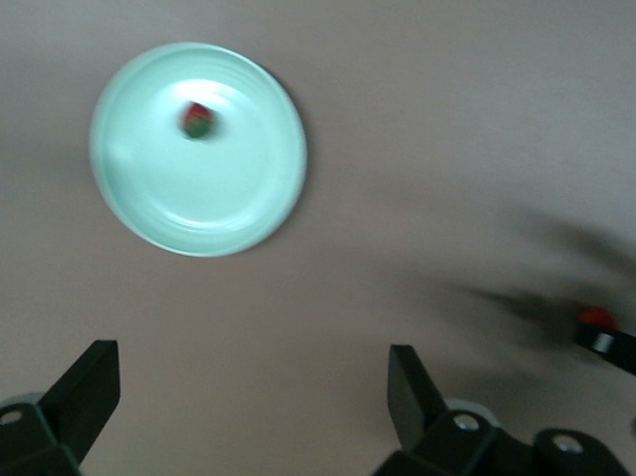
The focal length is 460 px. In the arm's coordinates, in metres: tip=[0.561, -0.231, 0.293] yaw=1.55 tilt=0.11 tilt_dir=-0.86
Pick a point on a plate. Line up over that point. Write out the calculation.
Plate: at (212, 198)
Going straight down, the gripper lands at: (297, 211)
Error right in the picture ≈ -0.083 m
Error up in the picture ≈ 0.015 m
Picture right, in the arm's axes = (cos(yaw), sin(yaw)) = (cos(1.55), sin(1.55)) = (0.021, 1.000)
Picture up, in the arm's axes = (-sin(yaw), cos(yaw)) = (-1.000, 0.021)
Move = error right · picture right + error up · picture up = -0.083 · (0.021, 1.000) + 0.015 · (-1.000, 0.021) = (-0.017, -0.083) m
New position = tip + move = (0.561, -0.231) + (-0.017, -0.083) = (0.544, -0.314) m
Distance to move = √((-0.017)² + (-0.083)²) = 0.085 m
Lined up before moving (within 0.02 m)? 0.085 ≥ 0.02, so no
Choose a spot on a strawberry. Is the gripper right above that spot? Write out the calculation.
Strawberry: at (198, 121)
Going straight down, the gripper lands at: (297, 211)
Error right in the picture ≈ -0.088 m
Error up in the picture ≈ 0.090 m
Picture right, in the arm's axes = (cos(yaw), sin(yaw)) = (cos(1.55), sin(1.55)) = (0.021, 1.000)
Picture up, in the arm's axes = (-sin(yaw), cos(yaw)) = (-1.000, 0.021)
Move = error right · picture right + error up · picture up = -0.088 · (0.021, 1.000) + 0.090 · (-1.000, 0.021) = (-0.092, -0.086) m
New position = tip + move = (0.561, -0.231) + (-0.092, -0.086) = (0.469, -0.317) m
Distance to move = √((-0.092)² + (-0.086)²) = 0.126 m
Lined up (within 0.02 m)? 0.126 ≥ 0.02, so no
